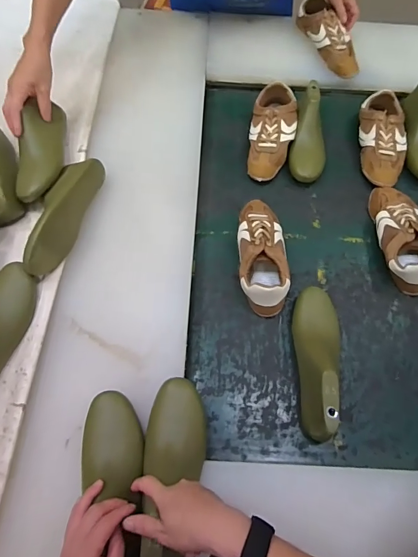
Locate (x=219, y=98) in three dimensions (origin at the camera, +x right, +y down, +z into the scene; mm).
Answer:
(26, -456, 932)

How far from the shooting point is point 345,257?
753 millimetres

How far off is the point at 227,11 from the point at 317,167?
53.2cm

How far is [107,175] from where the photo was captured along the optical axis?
2.489 ft

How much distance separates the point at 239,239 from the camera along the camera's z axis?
0.704m

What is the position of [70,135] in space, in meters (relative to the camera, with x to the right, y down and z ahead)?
(-0.294, -0.304, 0.793)

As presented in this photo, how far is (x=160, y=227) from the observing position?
0.713 m

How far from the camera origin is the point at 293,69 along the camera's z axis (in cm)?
90.1

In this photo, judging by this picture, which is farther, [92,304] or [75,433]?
[92,304]

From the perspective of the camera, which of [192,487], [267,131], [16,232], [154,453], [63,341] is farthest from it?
[267,131]

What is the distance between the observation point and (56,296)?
2.118 ft

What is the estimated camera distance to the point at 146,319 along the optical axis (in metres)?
0.643

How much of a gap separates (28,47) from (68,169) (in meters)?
0.227

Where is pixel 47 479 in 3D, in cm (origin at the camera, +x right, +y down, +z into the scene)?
(-22.8, 28.4, 54.0)

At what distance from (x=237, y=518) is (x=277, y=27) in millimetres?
1073

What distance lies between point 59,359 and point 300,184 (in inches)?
23.38

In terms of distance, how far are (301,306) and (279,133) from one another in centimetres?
39.1

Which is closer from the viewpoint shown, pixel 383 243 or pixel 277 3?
pixel 383 243

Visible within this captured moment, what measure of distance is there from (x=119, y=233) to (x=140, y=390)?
28.9 centimetres

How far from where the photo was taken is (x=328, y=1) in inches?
34.88

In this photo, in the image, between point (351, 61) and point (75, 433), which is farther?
point (351, 61)

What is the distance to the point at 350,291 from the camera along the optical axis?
72.0 cm

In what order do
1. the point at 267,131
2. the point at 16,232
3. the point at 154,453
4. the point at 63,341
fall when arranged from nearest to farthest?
the point at 154,453 → the point at 63,341 → the point at 16,232 → the point at 267,131
